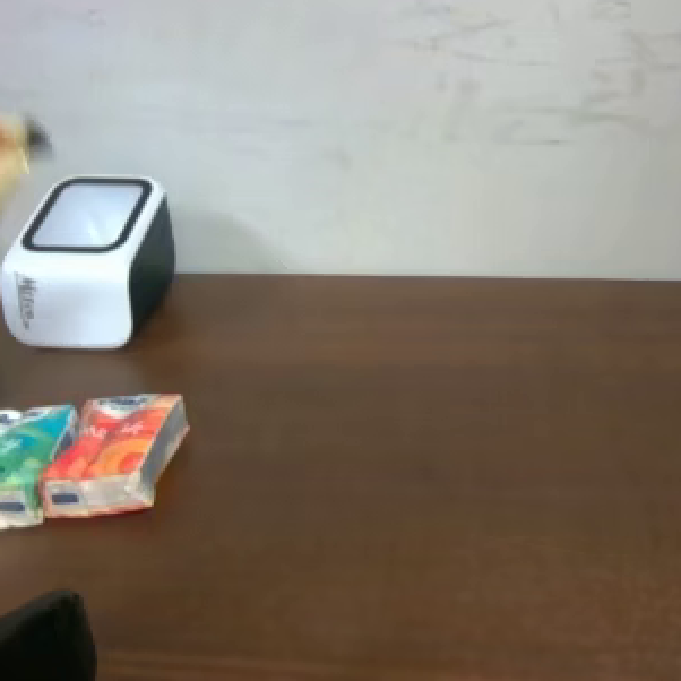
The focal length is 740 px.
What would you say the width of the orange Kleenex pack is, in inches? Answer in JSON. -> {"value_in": 2}
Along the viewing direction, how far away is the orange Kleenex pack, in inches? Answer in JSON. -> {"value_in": 14}
